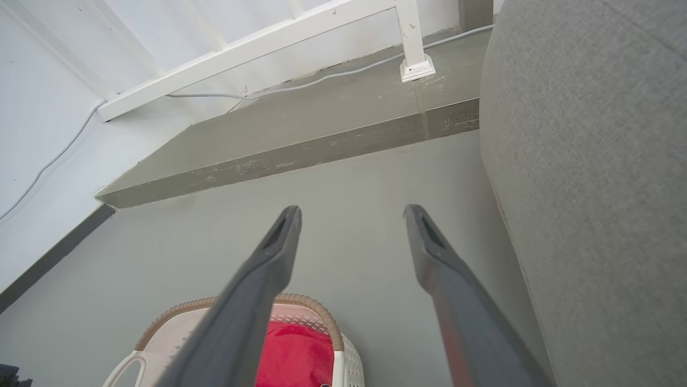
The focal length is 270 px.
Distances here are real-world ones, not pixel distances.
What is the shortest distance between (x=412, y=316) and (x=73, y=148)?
0.97 metres

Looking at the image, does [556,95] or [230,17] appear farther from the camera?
[230,17]

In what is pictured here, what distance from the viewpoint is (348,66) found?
715 mm

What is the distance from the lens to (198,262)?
0.57 meters

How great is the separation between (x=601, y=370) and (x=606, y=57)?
0.518 ft

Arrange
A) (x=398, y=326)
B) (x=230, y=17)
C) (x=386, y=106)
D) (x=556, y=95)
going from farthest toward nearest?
(x=230, y=17) → (x=386, y=106) → (x=398, y=326) → (x=556, y=95)

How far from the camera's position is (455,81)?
505 millimetres

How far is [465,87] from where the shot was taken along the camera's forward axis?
18.99 inches

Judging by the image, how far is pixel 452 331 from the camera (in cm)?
6.6

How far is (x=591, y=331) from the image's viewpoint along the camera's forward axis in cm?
13.4

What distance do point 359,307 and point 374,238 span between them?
114 millimetres

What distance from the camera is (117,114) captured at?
698mm

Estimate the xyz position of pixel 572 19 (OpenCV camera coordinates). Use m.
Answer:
(0.133, -0.101, 0.144)

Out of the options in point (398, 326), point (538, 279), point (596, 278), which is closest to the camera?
point (596, 278)

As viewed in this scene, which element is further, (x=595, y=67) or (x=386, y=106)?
(x=386, y=106)

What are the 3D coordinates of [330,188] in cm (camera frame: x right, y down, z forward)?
(-2.6, -0.9, 55.5)

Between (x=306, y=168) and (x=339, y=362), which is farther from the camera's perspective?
(x=306, y=168)

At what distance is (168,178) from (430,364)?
741 mm

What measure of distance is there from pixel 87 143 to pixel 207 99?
0.35 metres

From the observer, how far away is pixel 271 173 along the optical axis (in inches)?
25.62

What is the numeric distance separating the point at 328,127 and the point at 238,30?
1.530 feet

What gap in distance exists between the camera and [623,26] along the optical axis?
11.6 centimetres

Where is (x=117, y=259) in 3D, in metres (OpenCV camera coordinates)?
(-0.606, 0.177, 0.687)
